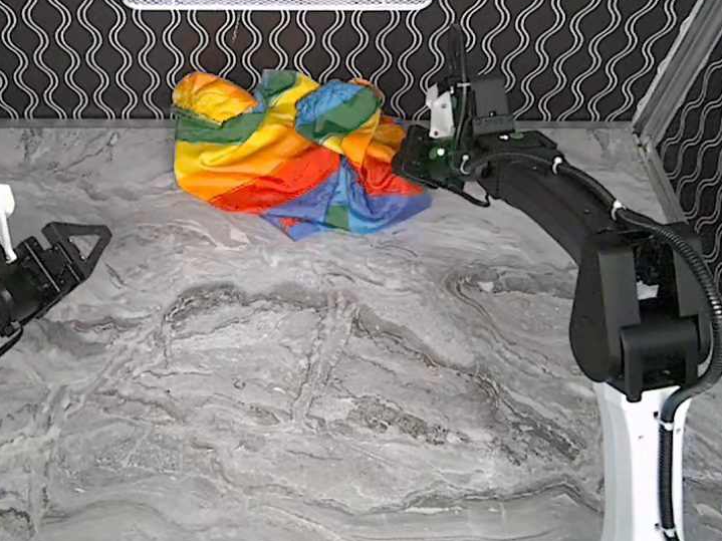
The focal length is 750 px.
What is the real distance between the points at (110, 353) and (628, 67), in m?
0.898
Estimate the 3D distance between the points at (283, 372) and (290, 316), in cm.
8.3
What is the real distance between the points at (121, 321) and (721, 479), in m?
0.747
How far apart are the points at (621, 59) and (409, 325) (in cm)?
55.9
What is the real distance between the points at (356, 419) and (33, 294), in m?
0.425
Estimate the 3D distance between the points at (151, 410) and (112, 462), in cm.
7.6
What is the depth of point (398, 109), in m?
1.250
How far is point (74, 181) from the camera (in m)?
1.153
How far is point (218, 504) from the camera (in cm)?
85.2
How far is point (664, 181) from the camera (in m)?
1.209
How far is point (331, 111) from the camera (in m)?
1.128
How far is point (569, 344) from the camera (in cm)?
66.5
